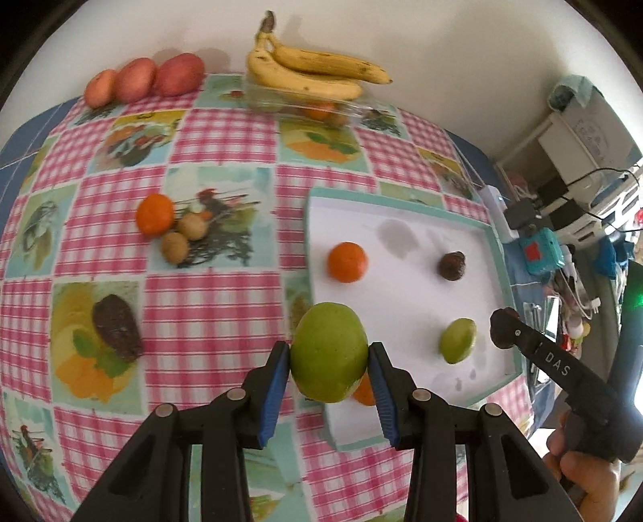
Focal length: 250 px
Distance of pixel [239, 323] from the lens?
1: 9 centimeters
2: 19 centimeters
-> 2
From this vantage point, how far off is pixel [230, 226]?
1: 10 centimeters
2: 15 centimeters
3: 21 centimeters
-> 3
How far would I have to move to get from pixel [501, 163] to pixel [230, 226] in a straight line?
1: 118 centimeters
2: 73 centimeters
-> 2
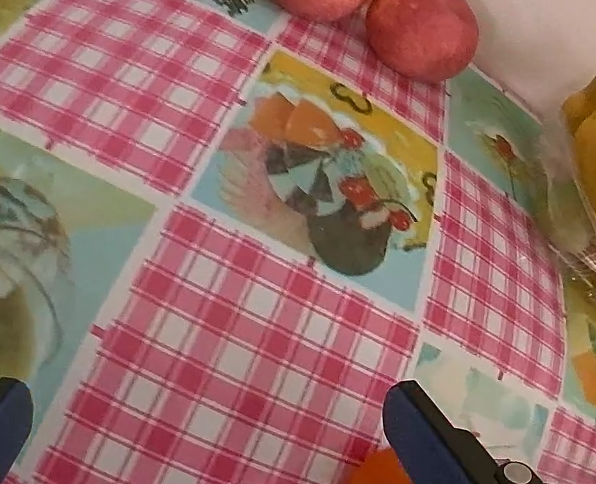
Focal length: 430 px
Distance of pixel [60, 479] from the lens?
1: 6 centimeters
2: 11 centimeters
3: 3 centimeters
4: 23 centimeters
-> 2
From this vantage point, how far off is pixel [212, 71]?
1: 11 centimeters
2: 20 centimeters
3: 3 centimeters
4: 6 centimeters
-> 2
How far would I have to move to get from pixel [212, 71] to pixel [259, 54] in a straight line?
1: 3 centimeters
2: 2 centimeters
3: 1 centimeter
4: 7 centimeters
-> 1
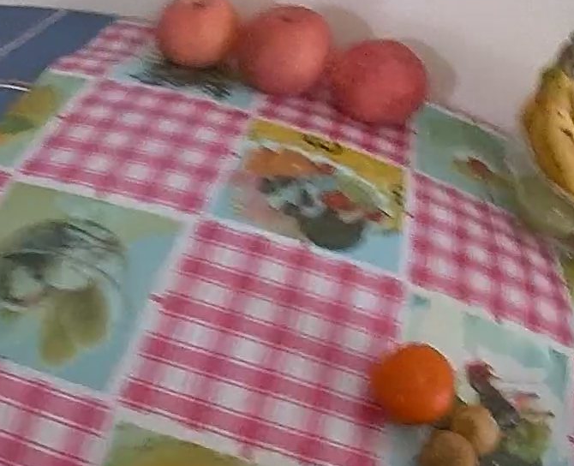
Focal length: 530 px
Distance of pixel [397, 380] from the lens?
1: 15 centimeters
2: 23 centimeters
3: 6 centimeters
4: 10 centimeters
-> 2
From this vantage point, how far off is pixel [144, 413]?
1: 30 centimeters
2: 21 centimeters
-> 2
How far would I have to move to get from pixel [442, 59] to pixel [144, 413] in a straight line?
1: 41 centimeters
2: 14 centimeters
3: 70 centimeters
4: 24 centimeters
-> 1
